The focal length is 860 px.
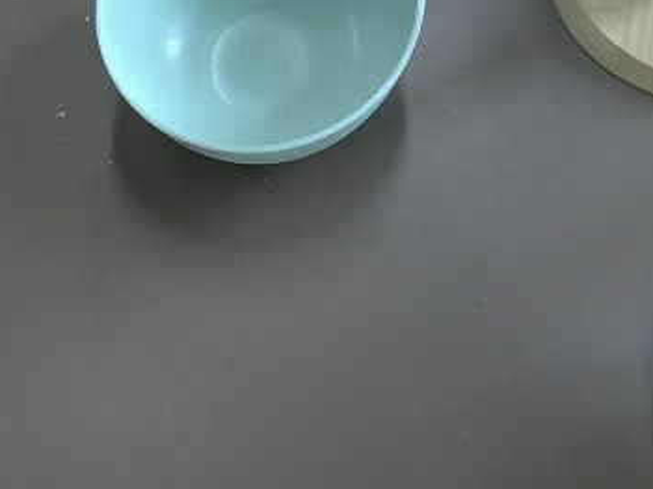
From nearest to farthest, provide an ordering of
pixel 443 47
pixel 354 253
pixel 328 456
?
pixel 328 456 → pixel 354 253 → pixel 443 47

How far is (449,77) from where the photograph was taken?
0.406 metres

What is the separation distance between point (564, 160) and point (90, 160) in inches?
8.48

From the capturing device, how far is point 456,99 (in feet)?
1.322

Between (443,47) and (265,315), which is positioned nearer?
(265,315)

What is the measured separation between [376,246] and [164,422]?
121 mm

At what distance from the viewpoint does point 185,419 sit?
14.41 inches

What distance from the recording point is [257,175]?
397mm

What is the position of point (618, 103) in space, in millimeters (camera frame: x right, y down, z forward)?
(128, -62, 398)

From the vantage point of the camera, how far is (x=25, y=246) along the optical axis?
15.43 inches

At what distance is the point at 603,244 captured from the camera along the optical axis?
1.248 feet

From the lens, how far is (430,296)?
1.237 feet

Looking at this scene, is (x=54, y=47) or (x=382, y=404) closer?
(x=382, y=404)

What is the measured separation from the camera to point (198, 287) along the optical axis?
15.07 inches

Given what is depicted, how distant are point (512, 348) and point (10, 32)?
11.16 inches

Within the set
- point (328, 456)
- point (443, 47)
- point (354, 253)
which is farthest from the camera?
point (443, 47)

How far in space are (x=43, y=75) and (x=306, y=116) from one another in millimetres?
133

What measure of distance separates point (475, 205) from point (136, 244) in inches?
6.01

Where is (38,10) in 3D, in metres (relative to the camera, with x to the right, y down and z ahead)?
(-0.143, -0.116, 0.426)

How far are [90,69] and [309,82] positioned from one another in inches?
4.26

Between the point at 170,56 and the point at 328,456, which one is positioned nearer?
the point at 328,456

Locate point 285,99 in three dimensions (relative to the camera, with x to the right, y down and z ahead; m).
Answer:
(-0.019, -0.066, 0.399)

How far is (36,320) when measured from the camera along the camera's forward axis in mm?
382
